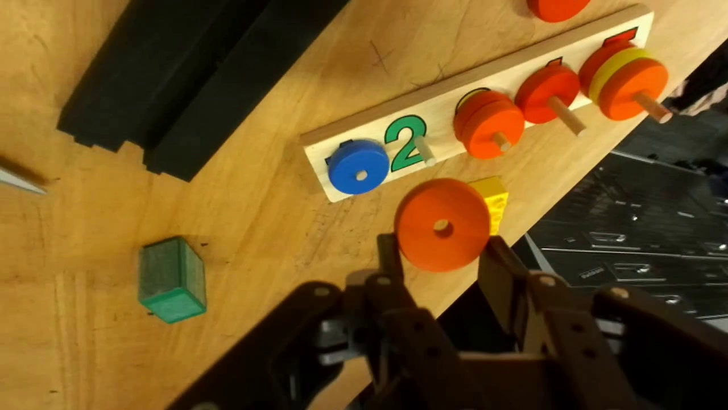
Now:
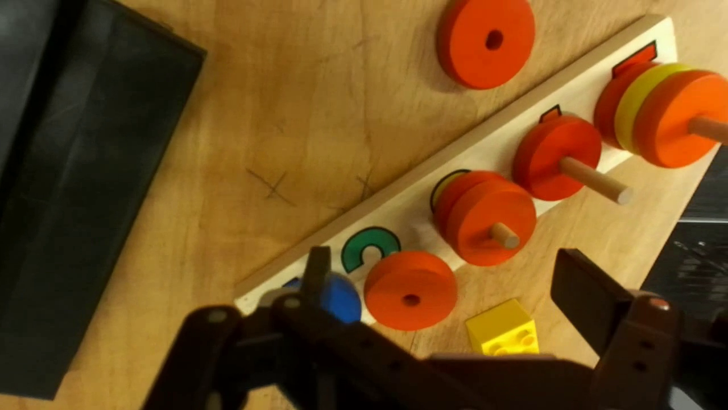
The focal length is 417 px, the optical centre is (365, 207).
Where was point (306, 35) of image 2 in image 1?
out of view
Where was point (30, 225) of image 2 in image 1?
[224, 49]
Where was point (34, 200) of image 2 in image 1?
[235, 31]
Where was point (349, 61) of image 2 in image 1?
out of view
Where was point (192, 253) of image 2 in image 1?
[308, 95]
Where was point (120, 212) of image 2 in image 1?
[289, 54]
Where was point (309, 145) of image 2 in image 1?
[417, 32]
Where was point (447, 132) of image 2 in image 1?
[508, 45]
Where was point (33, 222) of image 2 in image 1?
[227, 47]
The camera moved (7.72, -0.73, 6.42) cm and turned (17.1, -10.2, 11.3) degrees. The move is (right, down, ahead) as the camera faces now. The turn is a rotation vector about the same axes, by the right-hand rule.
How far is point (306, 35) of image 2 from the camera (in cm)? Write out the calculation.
In image 1: out of view, so can't triangulate
Estimated depth ≈ 14.6 cm
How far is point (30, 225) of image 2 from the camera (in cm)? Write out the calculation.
In image 1: (224, 49)
Lens distortion: small
Corrected for the turn = (224, 49) rotated by (-17.1, 10.2, -11.3) degrees = (295, 204)
Parallax in x = 295 − 30 = 265 px
Pixels from centre = 295 − 365 = -70 px
Depth = (focal length × move right − pixels from centre × move ahead) ÷ parallax = (417 × 7.72 − (-70) × 6.42) ÷ 265 = (3219.24 − (-449.4)) ÷ 265 = 3668.64 ÷ 265 = 13.8 cm
